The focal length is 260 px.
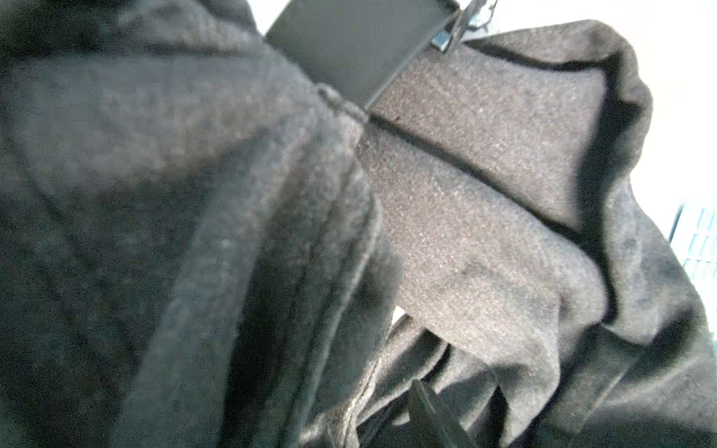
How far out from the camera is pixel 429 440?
70mm

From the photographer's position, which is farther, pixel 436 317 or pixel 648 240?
pixel 648 240

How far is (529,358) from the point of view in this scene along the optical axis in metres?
0.13

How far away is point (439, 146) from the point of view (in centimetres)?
9.9

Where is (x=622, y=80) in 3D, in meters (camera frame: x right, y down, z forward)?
(0.116, -0.059, 0.117)

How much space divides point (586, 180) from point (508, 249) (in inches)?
2.13

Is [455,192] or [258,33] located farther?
[455,192]

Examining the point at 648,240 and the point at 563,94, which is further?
the point at 648,240

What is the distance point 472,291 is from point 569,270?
1.86 inches

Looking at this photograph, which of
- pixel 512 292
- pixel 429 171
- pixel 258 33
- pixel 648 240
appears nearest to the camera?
pixel 258 33

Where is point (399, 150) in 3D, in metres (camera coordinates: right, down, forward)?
(0.015, -0.024, 0.093)

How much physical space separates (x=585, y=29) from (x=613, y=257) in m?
0.10

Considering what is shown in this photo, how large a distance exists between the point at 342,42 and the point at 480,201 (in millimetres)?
71

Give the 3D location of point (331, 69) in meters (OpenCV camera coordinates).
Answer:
(-0.008, -0.043, 0.079)

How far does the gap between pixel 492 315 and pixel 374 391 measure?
0.06 metres

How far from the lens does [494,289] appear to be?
0.368 ft

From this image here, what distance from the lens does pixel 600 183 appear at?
124mm

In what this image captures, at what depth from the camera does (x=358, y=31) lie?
0.08m

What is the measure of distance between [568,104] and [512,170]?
0.04 metres

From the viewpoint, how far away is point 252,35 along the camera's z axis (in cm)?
7.1

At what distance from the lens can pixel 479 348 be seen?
0.405 ft

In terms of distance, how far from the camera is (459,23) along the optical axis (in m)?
0.09

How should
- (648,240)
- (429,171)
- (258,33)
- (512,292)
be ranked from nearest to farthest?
(258,33) < (429,171) < (512,292) < (648,240)
